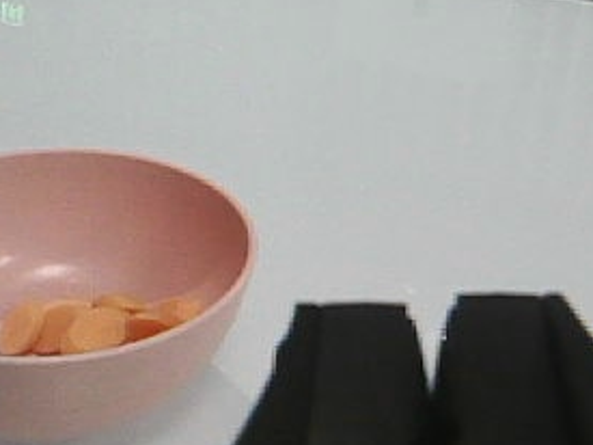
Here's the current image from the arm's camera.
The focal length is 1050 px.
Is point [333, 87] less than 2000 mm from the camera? Yes.
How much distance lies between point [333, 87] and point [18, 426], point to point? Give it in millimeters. 364 mm.
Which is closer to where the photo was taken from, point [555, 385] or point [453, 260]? Point [555, 385].
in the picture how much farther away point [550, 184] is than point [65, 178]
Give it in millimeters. 140 mm.
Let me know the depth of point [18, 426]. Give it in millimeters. 347 mm.
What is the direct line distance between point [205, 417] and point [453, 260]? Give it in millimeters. 156 mm.
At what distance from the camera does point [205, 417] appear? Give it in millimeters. 395 mm.
